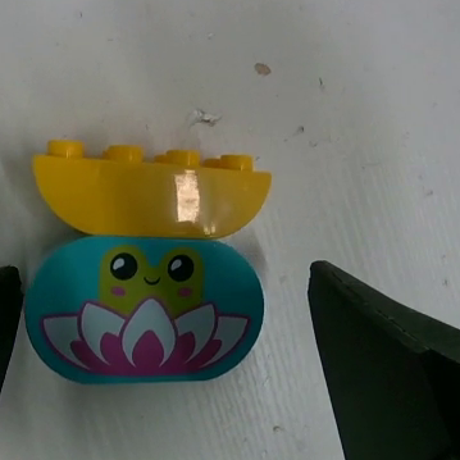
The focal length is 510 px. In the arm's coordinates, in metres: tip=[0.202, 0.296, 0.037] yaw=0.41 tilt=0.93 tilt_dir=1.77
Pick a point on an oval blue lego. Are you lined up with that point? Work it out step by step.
Oval blue lego: pixel (121, 309)
Spot straight below the gripper: (164, 275)
Offset right in the image ~ -0.015 m
Offset up in the image ~ -0.007 m
Image right, in the arm's axes = (cos(yaw), sin(yaw)) = (cos(0.41), sin(0.41)) = (0.917, 0.399)
Image up, in the arm's axes = (-sin(yaw), cos(yaw)) = (-0.399, 0.917)
Move = offset right * image right + offset up * image up = -0.015 * (0.917, 0.399) + (-0.007) * (-0.399, 0.917) = (-0.011, -0.012) m
Target = tip + move = (0.202, 0.296) + (-0.011, -0.012) = (0.191, 0.284) m
Distance to move = sqrt((-0.011)**2 + (-0.012)**2) = 0.016 m
Lined up (within 0.02 m)? 0.016 < 0.02, so yes
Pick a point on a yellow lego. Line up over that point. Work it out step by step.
Yellow lego: pixel (115, 194)
Spot straight below the gripper: (164, 275)
Offset right in the image ~ -0.016 m
Offset up in the image ~ 0.023 m
Image right, in the arm's axes = (cos(yaw), sin(yaw)) = (cos(0.41), sin(0.41)) = (0.917, 0.399)
Image up, in the arm's axes = (-sin(yaw), cos(yaw)) = (-0.399, 0.917)
Move = offset right * image right + offset up * image up = -0.016 * (0.917, 0.399) + 0.023 * (-0.399, 0.917) = (-0.024, 0.015) m
Target = tip + move = (0.202, 0.296) + (-0.024, 0.015) = (0.178, 0.311) m
Distance to move = sqrt((-0.024)**2 + 0.015**2) = 0.028 m
Lined up already (within 0.02 m)? 0.028 >= 0.02, so no
